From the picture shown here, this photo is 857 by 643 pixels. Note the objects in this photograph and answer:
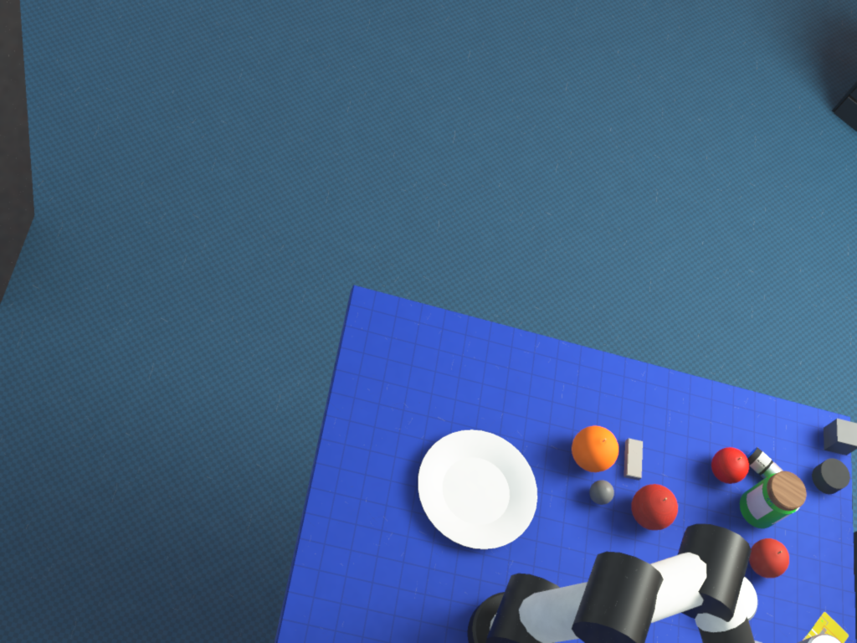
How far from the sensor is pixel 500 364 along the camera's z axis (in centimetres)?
200.7

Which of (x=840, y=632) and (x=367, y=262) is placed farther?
(x=367, y=262)

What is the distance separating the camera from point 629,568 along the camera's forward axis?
4.945ft

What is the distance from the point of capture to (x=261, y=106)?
2.976 meters

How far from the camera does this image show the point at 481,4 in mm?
3323

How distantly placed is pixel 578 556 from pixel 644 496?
0.143 metres

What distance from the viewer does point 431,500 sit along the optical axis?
1.851 metres

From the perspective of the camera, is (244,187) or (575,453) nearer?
(575,453)

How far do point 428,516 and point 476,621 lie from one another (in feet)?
0.579

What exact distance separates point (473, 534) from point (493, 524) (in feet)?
0.134

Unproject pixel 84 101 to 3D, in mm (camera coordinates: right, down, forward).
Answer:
(-830, -530, 2851)

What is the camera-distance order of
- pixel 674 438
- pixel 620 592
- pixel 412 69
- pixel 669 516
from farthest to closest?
1. pixel 412 69
2. pixel 674 438
3. pixel 669 516
4. pixel 620 592

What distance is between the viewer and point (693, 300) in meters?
3.044

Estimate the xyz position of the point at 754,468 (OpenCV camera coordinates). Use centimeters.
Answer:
(55.8, 25.1, 202.3)

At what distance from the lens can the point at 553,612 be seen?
62.64 inches

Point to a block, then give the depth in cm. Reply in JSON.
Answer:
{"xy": [633, 459], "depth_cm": 197.4}

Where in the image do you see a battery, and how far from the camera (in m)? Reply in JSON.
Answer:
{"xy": [762, 463], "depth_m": 2.014}

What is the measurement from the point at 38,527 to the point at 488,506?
1.017m

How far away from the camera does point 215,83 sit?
297.3cm
